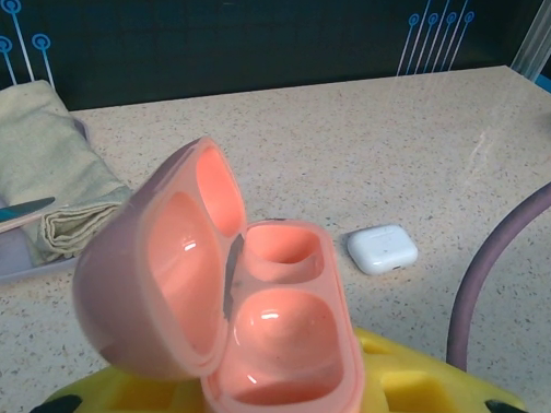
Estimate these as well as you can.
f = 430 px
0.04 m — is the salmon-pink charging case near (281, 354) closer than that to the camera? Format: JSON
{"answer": false}

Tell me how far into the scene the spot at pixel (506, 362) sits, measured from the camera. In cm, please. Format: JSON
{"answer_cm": 32.8}

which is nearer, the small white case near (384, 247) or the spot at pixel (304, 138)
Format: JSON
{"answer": "small white case near (384, 247)"}

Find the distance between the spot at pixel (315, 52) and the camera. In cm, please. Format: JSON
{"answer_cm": 59.7}

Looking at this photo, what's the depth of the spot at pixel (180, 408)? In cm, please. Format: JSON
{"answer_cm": 6.5}

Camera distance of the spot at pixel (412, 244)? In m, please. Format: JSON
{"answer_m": 0.382}

